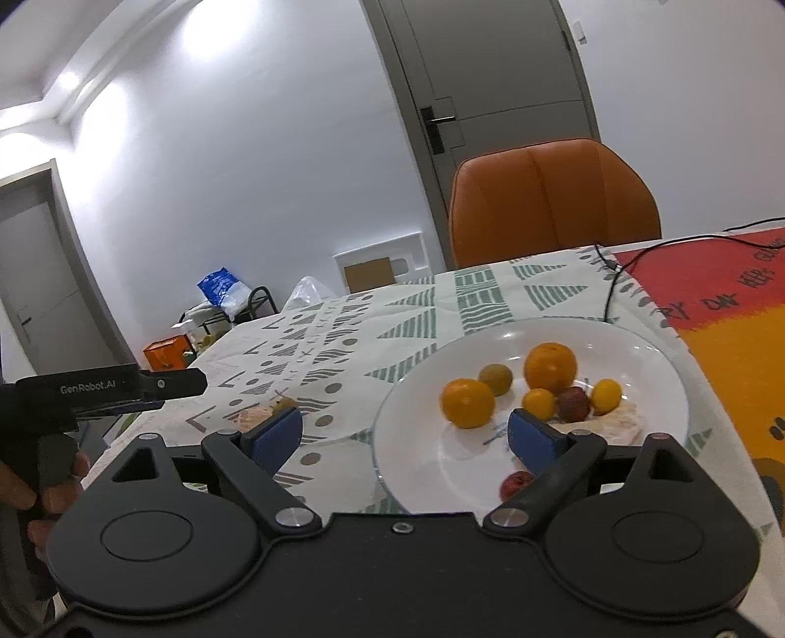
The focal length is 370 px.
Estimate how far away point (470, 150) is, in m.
1.54
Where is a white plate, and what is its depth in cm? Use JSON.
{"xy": [434, 466], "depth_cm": 23.3}
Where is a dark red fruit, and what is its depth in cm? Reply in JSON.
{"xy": [516, 479], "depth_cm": 18.6}
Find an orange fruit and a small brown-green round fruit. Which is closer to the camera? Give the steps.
Orange fruit: pixel (467, 402), depth ≈ 24.5 cm
Small brown-green round fruit: pixel (494, 375), depth ≈ 27.7 cm
Compare the depths: 24.5 < 27.7
Answer: orange fruit
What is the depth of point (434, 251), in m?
1.79
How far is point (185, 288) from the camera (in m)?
2.10
